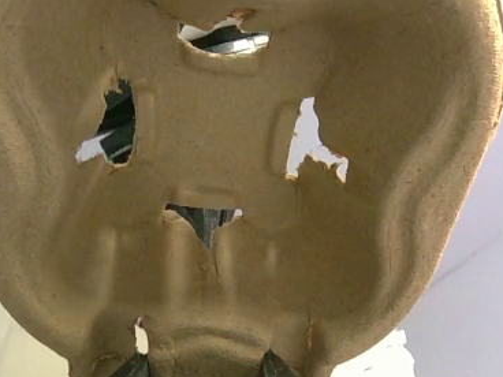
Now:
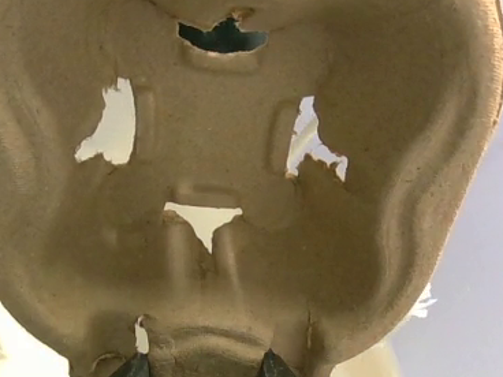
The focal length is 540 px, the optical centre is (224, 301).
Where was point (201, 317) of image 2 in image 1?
moved
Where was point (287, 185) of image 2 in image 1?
moved
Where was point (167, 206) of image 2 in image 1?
moved
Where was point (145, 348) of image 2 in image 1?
moved
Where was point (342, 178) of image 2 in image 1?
moved
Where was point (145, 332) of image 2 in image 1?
moved
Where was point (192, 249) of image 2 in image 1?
moved
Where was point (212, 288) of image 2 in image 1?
moved
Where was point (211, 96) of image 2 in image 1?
moved
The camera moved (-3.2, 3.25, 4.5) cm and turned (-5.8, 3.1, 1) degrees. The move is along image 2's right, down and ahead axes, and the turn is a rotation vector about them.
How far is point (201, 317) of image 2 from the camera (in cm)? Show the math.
In image 1: it moved, so can't triangulate
Depth ≈ 13.6 cm
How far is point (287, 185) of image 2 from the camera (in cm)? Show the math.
In image 1: it moved, so can't triangulate
Depth ≈ 13.7 cm
